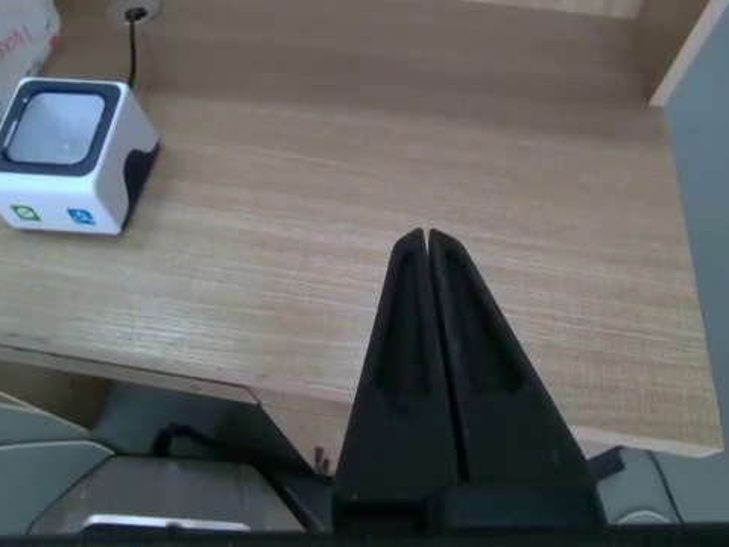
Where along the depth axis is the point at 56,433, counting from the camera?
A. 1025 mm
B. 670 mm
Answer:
A.
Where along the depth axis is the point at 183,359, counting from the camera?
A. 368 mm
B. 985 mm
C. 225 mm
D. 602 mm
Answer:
A.
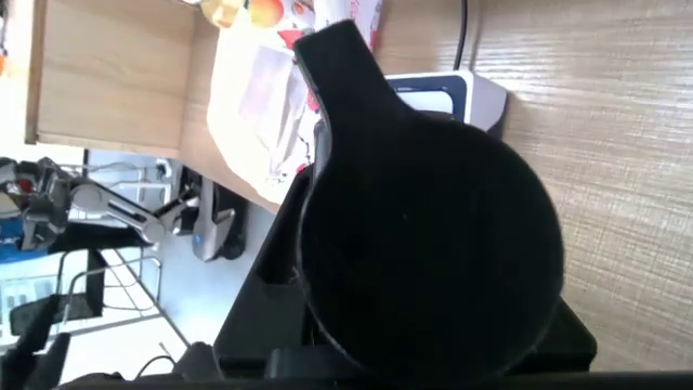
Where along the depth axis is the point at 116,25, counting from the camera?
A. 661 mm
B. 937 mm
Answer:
A.
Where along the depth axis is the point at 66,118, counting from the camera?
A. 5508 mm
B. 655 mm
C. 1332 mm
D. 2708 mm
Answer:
B.
